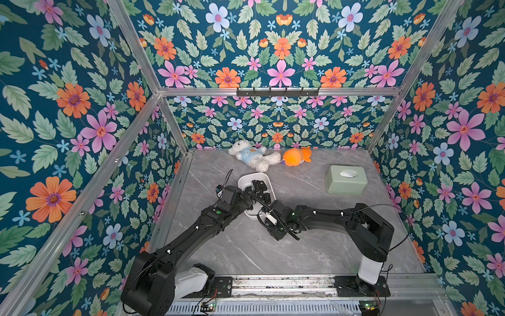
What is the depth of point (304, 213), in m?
0.641
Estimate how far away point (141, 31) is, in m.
0.764
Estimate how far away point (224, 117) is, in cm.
108.5
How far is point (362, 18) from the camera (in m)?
0.731
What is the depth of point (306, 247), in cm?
85.2
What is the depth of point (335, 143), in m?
1.231
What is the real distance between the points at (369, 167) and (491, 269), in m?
0.628
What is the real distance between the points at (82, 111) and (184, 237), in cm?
50.3
